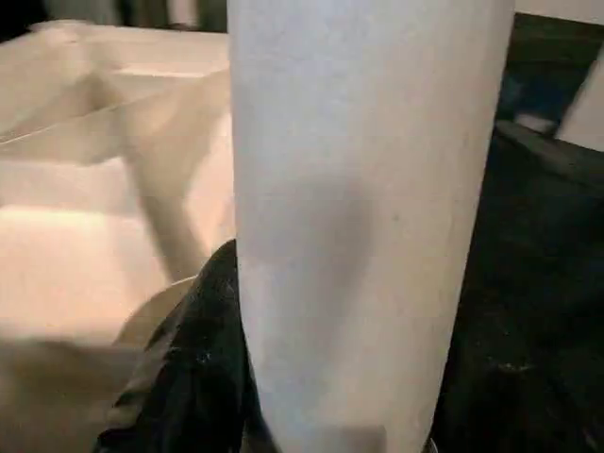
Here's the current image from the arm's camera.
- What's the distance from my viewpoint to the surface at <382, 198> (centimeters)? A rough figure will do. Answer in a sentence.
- The surface at <382, 198> has a depth from the camera of 5 cm.
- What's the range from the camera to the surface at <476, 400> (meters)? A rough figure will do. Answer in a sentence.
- The surface at <476, 400> sits 0.07 m from the camera.
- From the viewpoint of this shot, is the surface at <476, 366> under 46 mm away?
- No
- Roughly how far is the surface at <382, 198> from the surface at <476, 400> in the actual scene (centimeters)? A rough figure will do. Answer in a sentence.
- The Euclidean distance from the surface at <382, 198> to the surface at <476, 400> measures 4 cm.
